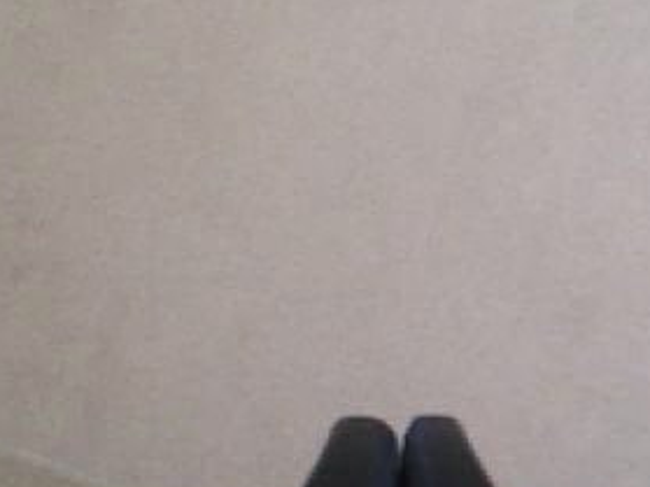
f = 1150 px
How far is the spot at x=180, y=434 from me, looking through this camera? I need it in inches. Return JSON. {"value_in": 11.2}
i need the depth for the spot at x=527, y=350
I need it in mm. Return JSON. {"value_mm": 293}
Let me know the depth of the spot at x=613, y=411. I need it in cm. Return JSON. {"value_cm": 29.0}
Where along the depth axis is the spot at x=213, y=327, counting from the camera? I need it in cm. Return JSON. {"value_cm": 29.2}
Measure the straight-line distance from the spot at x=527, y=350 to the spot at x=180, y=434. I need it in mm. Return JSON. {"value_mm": 89}
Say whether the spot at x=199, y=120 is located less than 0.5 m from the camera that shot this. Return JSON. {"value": true}
